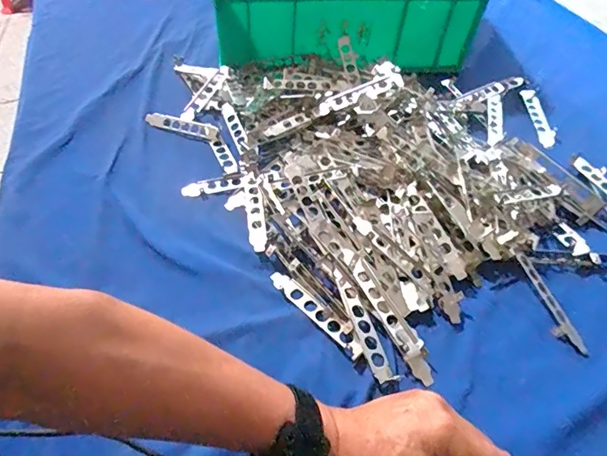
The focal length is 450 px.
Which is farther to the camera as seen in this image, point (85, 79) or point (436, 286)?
point (85, 79)

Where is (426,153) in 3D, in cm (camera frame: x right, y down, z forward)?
(14.7, -9.0, 55.6)

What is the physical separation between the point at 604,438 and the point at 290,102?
1.663 ft

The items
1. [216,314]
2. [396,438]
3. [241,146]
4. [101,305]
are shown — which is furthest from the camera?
[241,146]

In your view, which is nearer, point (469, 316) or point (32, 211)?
point (469, 316)

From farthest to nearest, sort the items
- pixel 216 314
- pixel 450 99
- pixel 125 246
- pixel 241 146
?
pixel 450 99, pixel 241 146, pixel 125 246, pixel 216 314

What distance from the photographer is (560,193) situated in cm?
55.4

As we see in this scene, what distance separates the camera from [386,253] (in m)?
0.478

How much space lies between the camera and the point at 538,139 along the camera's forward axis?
0.657m

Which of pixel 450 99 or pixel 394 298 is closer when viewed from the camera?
pixel 394 298

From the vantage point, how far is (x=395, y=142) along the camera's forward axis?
565 mm

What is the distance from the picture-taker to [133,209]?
1.753 ft

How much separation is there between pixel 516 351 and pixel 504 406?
2.26 inches

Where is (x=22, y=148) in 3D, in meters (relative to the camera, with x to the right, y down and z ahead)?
(-0.375, -0.106, 0.570)

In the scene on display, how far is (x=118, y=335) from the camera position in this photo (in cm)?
24.9

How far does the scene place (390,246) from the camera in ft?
1.578

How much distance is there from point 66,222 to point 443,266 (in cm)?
42.4

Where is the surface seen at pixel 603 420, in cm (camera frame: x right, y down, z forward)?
(24.8, 15.9, 40.8)

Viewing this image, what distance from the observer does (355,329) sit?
433mm

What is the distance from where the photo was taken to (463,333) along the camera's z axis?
452 millimetres

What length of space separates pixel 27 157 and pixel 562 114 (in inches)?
30.00

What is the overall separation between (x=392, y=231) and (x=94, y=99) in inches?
19.09

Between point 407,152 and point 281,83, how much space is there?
205mm
